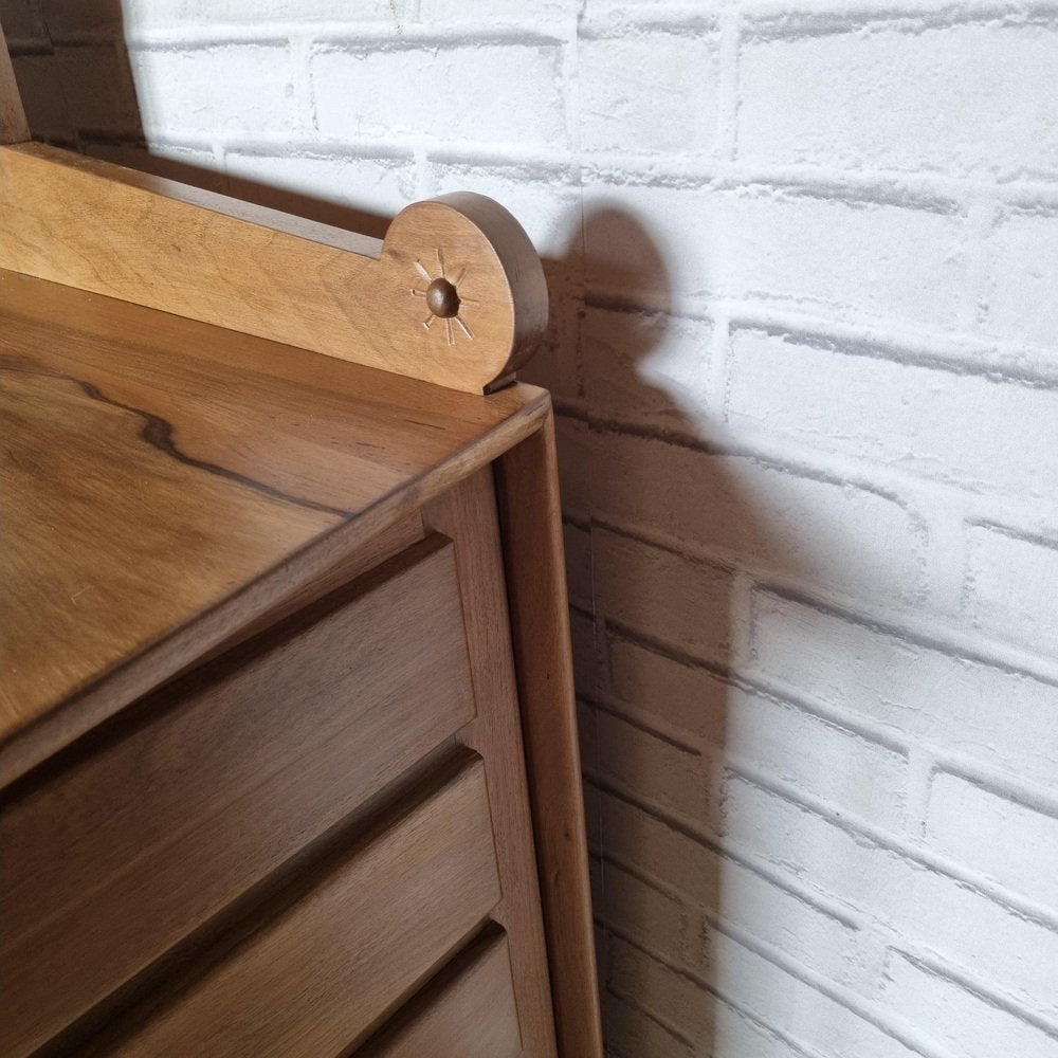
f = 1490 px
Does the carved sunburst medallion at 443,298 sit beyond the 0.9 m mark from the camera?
No
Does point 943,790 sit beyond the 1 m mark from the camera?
No
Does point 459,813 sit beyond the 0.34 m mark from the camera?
Yes
